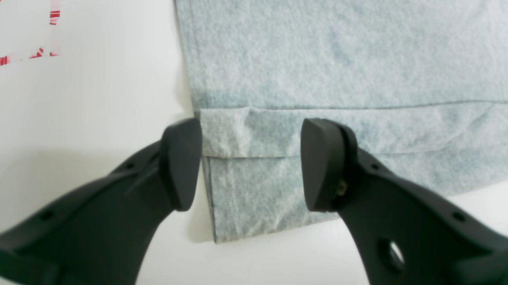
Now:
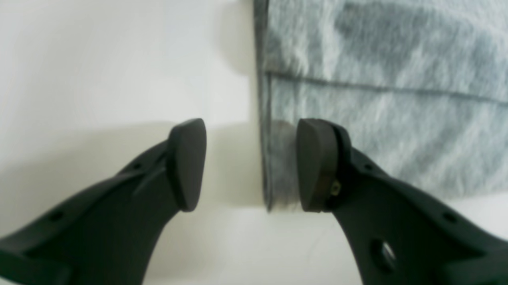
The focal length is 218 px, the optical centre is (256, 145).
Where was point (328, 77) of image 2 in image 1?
[244, 155]
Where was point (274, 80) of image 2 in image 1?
[211, 160]
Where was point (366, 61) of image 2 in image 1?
[268, 141]
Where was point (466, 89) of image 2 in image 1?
hidden
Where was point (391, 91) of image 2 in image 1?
[286, 157]
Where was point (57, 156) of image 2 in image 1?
hidden
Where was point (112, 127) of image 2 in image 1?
hidden
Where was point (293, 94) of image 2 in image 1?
[224, 167]
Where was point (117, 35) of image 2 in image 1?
[107, 141]
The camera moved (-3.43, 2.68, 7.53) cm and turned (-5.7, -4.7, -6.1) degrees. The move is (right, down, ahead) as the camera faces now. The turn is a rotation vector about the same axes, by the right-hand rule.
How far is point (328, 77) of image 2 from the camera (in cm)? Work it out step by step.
Match in image 1: (244, 155)
Lens distortion: small
With the camera's turn undone = (244, 155) rotated by (5.7, 4.7, 6.1) degrees = (262, 133)
Shift in x = 262 - 328 = -66 px
Pixels from centre = 262 - 256 = 6 px
Depth = (focal length * move right - pixels from centre * move ahead) / shift = (218 * (-3.43) - 6 * 7.53) / (-66) = (-747.74 - 45.18) / (-66) = -792.92 / (-66) = 12.0 cm
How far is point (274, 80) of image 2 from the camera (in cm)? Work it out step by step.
Match in image 1: (211, 160)
Lens distortion: small
With the camera's turn undone = (211, 160) rotated by (5.7, 4.7, 6.1) degrees = (229, 134)
Shift in y = 134 - 80 = 54 px
Pixels from centre = 134 - 145 = -11 px
Depth = (focal length * move down - pixels from centre * move ahead) / shift = (218 * 2.68 - (-11) * 7.53) / 54 = (584.24 - (-82.83)) / 54 = 667.07 / 54 = 12.4 cm
